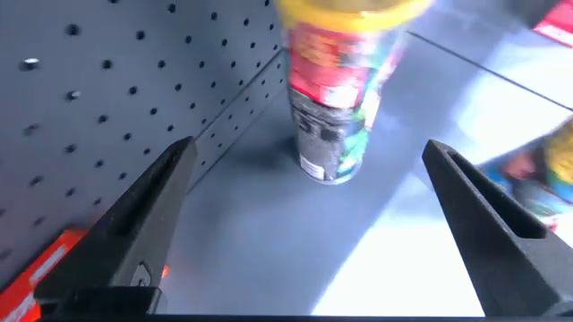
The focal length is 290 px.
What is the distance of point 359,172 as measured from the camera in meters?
0.293

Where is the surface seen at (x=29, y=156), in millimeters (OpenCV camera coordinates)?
(-141, -6, 159)

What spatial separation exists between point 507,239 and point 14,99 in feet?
0.675

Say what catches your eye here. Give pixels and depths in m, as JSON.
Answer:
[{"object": "back can", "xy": [336, 98], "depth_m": 0.155}]

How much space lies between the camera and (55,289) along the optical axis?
2.52 inches

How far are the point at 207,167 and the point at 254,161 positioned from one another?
4.9 cm

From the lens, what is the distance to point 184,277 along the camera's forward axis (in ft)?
0.877

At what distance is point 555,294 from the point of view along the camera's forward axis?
0.065 metres

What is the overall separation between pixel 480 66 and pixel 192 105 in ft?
1.060

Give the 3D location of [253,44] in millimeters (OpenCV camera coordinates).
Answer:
(-30, -109, 261)

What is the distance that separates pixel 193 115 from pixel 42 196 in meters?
0.117

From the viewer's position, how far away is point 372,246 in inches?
10.51

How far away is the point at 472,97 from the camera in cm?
32.3

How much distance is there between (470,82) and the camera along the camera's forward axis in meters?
0.331

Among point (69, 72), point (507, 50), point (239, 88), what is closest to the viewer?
point (69, 72)

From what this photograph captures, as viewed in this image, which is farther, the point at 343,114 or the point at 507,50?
the point at 507,50

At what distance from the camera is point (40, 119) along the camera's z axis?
153 millimetres

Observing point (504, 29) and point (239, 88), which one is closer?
point (239, 88)
